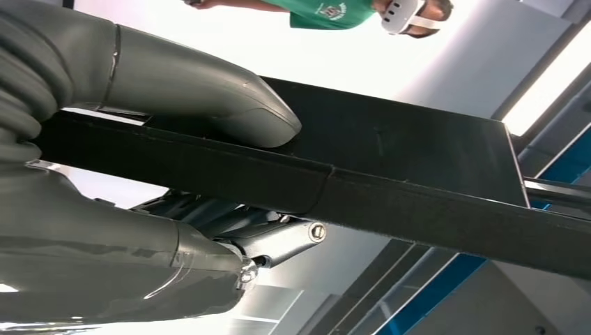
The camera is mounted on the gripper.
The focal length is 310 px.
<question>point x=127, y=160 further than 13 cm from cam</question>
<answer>No.</answer>
